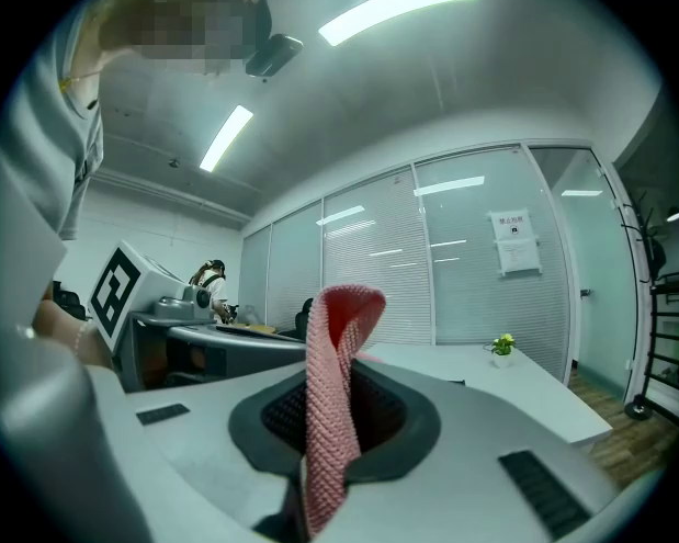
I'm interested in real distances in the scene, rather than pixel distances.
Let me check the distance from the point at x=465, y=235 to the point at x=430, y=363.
94.3cm
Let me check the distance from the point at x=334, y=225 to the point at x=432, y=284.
114.2cm
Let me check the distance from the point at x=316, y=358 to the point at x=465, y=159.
179.3cm
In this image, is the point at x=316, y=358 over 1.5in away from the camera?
yes
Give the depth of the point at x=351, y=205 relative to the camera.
166.1cm
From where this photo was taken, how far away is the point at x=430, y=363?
73.4cm
